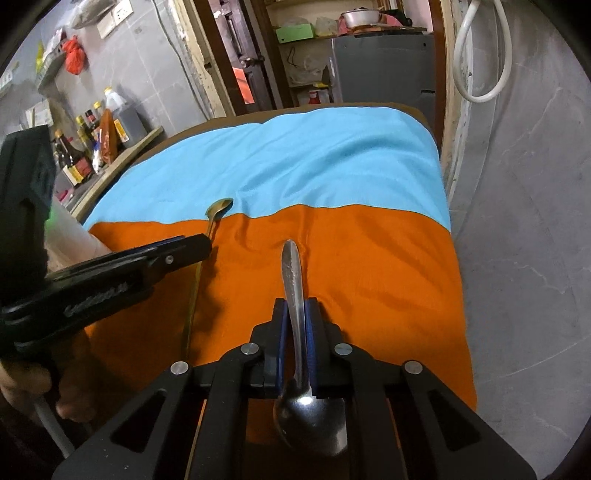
**Quick one: depth of the surface at (115, 160)? Reply in plain English.**
It's 0.542 m away.

**The surface at (413, 293) to the surface at (412, 98), how far? Reply in plain English.**
It's about 0.997 m.

**Give me the depth of the silver steel spoon. Reply in plain English. If something is missing from the image, reply "missing".**
Roughly 0.123 m.

